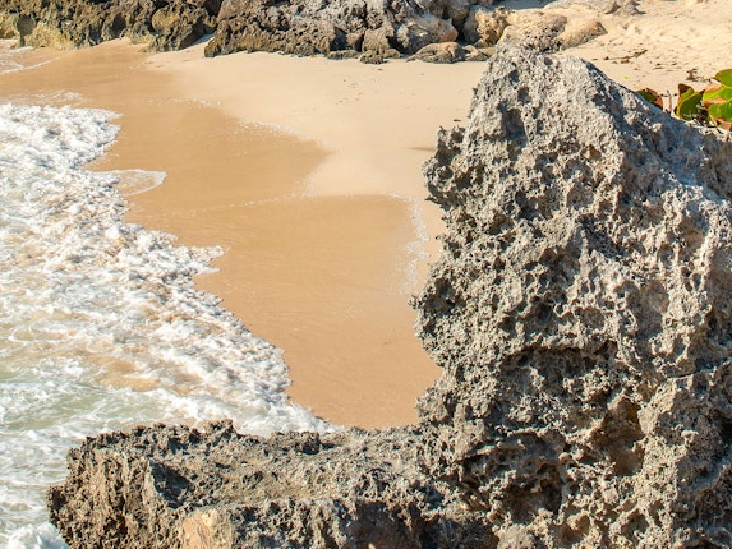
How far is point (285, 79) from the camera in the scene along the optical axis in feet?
45.4

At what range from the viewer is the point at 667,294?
3.07 m

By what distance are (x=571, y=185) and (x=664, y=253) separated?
24cm

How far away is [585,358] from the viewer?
317 cm

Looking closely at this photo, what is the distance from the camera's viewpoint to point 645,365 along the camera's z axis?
10.2 ft

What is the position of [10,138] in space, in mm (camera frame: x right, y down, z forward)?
(-2917, -1117, 12171)

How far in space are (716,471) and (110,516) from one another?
1561 mm

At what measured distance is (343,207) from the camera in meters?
9.91

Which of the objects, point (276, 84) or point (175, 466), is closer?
point (175, 466)

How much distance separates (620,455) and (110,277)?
5.75 metres

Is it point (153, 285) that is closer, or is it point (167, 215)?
point (153, 285)

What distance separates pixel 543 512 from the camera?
3.30 meters

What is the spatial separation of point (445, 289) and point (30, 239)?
254 inches

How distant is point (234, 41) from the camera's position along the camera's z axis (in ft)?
50.2

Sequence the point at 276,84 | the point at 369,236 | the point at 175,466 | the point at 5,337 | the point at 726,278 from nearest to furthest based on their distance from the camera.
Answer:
the point at 726,278, the point at 175,466, the point at 5,337, the point at 369,236, the point at 276,84

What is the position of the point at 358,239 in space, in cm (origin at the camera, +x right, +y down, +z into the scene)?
(-5, -22, 925)

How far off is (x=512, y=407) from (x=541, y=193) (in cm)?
47

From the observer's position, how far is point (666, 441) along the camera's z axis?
3.10 metres

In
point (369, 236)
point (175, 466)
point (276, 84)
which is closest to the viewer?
point (175, 466)

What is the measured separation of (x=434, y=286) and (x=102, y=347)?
440 centimetres

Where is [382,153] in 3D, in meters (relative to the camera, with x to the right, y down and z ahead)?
(0.12, -0.91, 11.19)

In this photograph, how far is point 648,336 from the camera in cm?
309

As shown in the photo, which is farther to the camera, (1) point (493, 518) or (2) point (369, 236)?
(2) point (369, 236)
